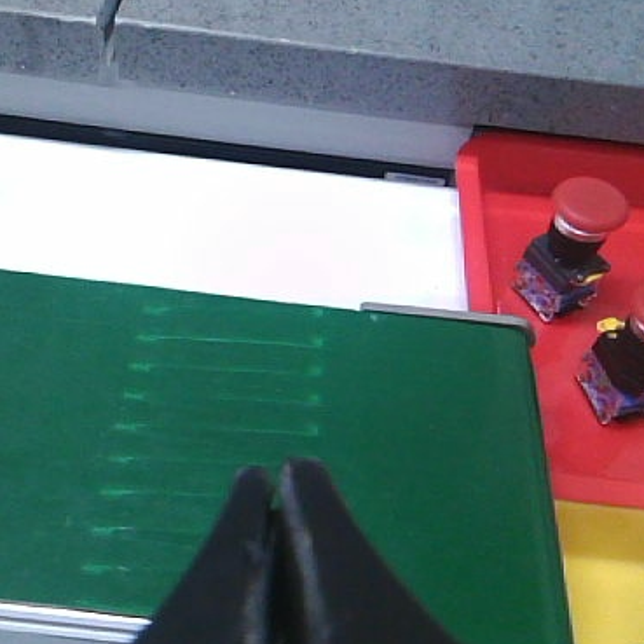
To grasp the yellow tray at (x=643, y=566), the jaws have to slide right.
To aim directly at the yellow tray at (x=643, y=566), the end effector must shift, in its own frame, down.
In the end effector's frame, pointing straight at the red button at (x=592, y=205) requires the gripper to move down.
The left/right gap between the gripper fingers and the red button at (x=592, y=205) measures 16.0 cm right.
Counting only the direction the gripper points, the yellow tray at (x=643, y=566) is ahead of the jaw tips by 21.7 cm.
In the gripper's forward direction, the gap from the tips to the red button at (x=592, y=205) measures 31.9 cm.
